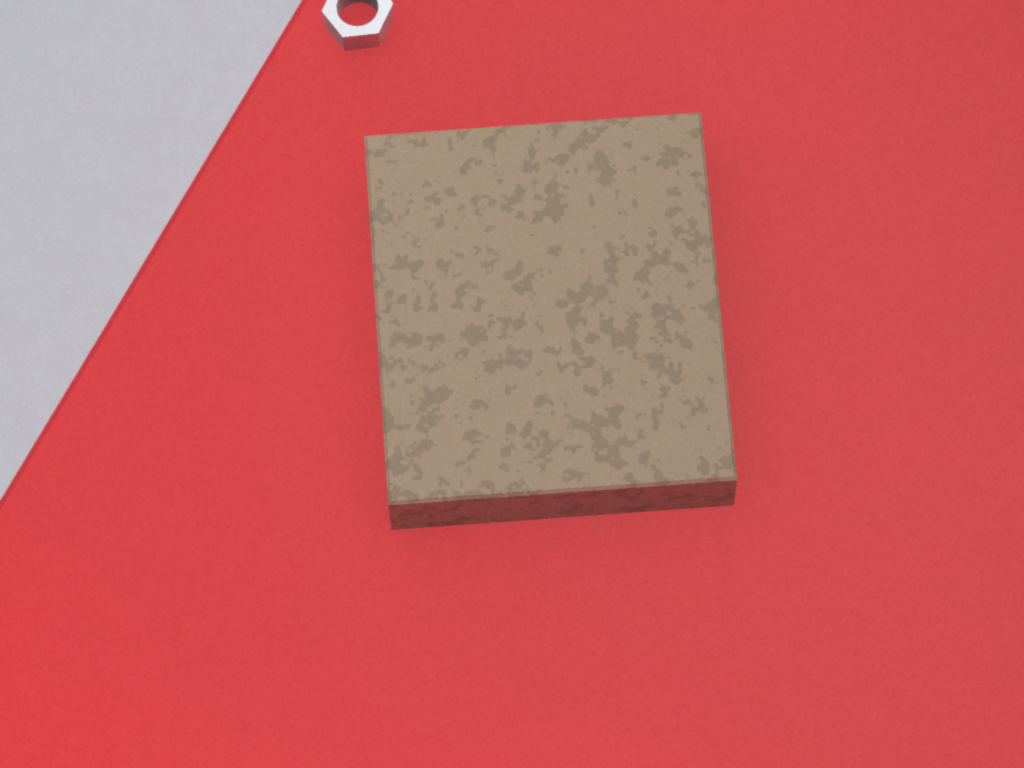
- If you measured from the camera, would the spot at [152, 345] or the spot at [18, 386] be closer?
- The spot at [152, 345]
- How far off is the box at [548, 322] from the nut at [358, 33]?
- Around 9.9cm
- What's the distance from my viewpoint to the box at [548, 322]?
- Around 94.6cm
- Say the depth of the nut at [358, 33].
- Around 98.7cm
- Where along the depth axis is the spot at [227, 197], counting from the camera?
- Around 98.1cm
- Estimate the distance between the camera and the spot at [1007, 521].
- Around 94.8cm
- Let me check the distance from the spot at [18, 386] to the spot at [517, 328].
- Around 103.3cm
- Work out how far the spot at [517, 328] is from the camera's viewpoint.
- Around 94.5cm
